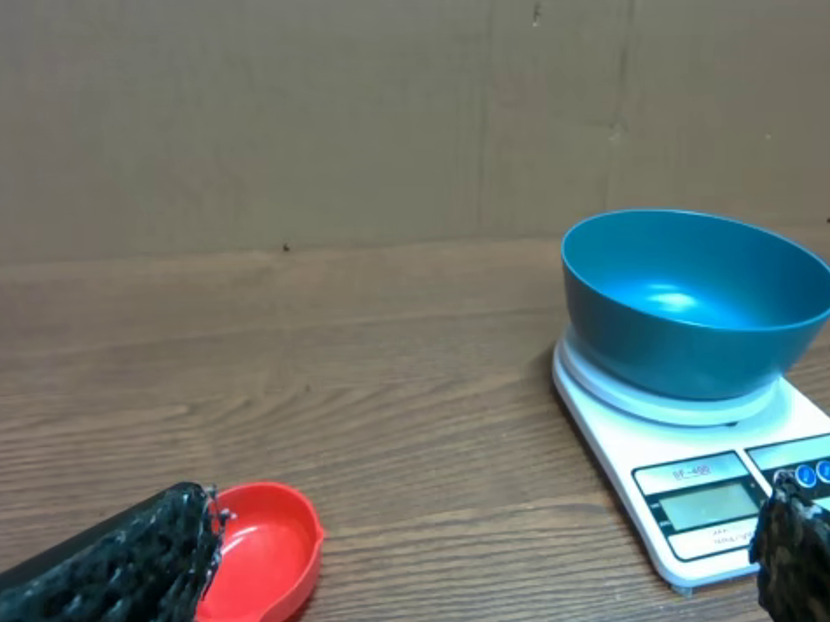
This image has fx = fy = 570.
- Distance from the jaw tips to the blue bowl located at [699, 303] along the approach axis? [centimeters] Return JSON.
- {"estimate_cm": 31.2}
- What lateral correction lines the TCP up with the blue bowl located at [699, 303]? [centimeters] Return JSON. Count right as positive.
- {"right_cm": 15.3}
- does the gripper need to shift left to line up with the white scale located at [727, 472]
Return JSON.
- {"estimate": false}
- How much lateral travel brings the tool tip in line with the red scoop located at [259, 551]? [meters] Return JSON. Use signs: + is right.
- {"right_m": -0.110}
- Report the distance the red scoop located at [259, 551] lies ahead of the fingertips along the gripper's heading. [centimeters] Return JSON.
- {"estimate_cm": 12.0}
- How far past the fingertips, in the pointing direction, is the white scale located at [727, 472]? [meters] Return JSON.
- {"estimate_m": 0.170}
